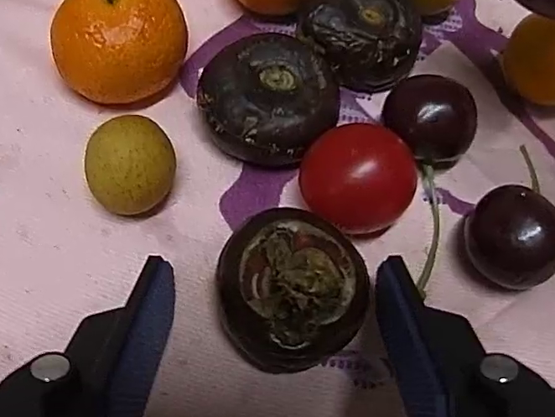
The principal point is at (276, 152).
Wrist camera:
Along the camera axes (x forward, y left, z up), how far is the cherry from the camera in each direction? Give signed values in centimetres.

(12.1, -6.3, -2.4)

